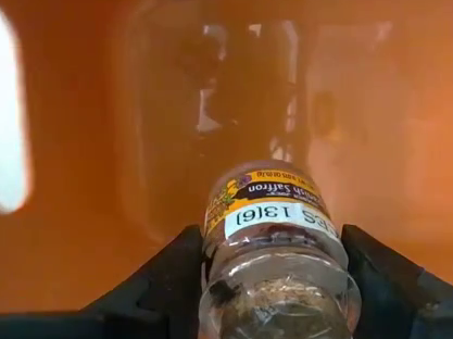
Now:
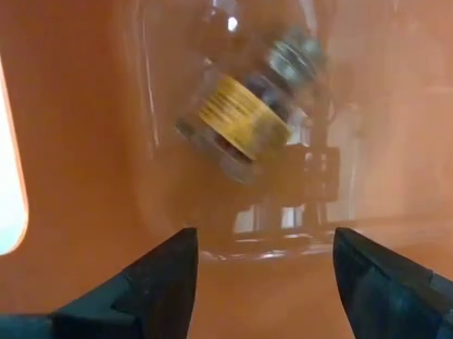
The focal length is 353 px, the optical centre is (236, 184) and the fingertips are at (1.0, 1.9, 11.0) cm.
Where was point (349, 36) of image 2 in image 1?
[327, 68]
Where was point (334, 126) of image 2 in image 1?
[313, 149]
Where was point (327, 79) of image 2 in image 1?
[306, 104]
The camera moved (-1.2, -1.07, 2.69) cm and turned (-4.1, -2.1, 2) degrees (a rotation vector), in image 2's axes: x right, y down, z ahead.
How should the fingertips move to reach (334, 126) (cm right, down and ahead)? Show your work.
In image 1: (313, 149)
Lens distortion: small
Corrected for the turn = (313, 149) rotated by (4.1, 2.1, -2) degrees = (326, 120)
Parallax in x = 326 - 334 = -8 px, too small to triangulate
Estimated depth ~ 16.9 cm
Right of the camera = (x - centre x) * depth / focal length = (334 - 236) * 16.9 / 353 = 4.7 cm
Down from the camera = (y - centre y) * depth / focal length = (126 - 184) * 16.9 / 353 = -2.8 cm
Offset = (right, down, depth) - fingertips = (4.7, -2.8, 16.9) - (1.0, 1.9, 11.0) = (3.7, -4.7, 5.9) cm
Between the fingers? no
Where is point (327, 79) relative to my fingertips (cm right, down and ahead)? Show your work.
In image 1: (306, 104)
Lens distortion: small
Corrected for the turn = (306, 104) rotated by (4.1, 2.1, -2) degrees = (318, 73)
Parallax in x = 318 - 327 = -9 px, too small to triangulate
Estimated depth ~ 16.4 cm
Right of the camera = (x - centre x) * depth / focal length = (327 - 236) * 16.4 / 353 = 4.2 cm
Down from the camera = (y - centre y) * depth / focal length = (79 - 184) * 16.4 / 353 = -4.9 cm
Offset = (right, down, depth) - fingertips = (4.2, -4.9, 16.4) - (1.0, 1.9, 11.0) = (3.2, -6.8, 5.4) cm
Between the fingers? no
